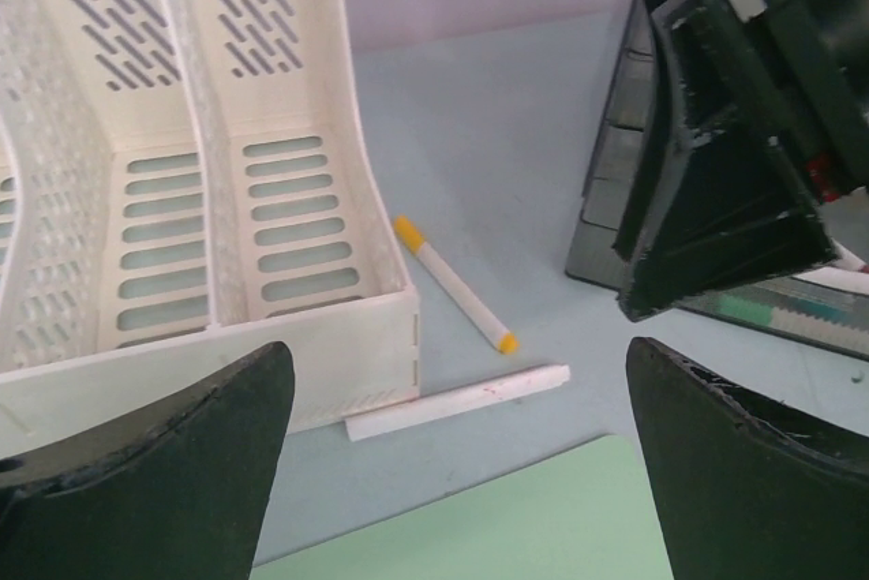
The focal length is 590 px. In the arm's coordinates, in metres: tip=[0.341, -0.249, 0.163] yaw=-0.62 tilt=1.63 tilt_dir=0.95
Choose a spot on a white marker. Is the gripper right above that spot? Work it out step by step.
White marker: at (490, 325)
Spot straight below the gripper: (438, 555)
Gap right in the picture ≈ 0.028 m
Gap up in the picture ≈ 0.123 m
Picture right, in the arm's axes = (cos(yaw), sin(yaw)) = (cos(-0.62), sin(-0.62)) = (0.814, -0.581)
Picture up, in the arm's axes = (-sin(yaw), cos(yaw)) = (0.581, 0.814)
Move = gap right * picture right + gap up * picture up = 0.028 * (0.814, -0.581) + 0.123 * (0.581, 0.814) = (0.094, 0.084) m
Target = tip + move = (0.341, -0.249) + (0.094, 0.084) = (0.435, -0.165) m
Distance to move = sqrt(0.094^2 + 0.084^2) = 0.126 m
Lined up (within 0.02 m)? 0.126 >= 0.02, so no
